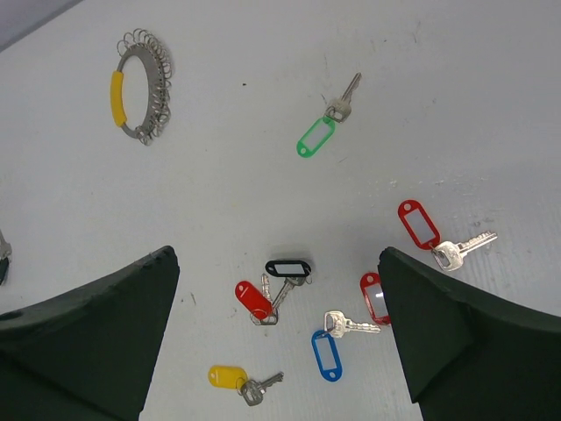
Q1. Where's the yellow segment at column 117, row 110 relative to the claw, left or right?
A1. left

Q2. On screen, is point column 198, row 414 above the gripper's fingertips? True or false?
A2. false

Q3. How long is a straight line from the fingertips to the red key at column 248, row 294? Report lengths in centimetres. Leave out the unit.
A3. 23.0

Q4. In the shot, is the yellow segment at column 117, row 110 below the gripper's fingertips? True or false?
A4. false

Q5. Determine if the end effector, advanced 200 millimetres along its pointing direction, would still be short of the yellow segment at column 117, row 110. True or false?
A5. true

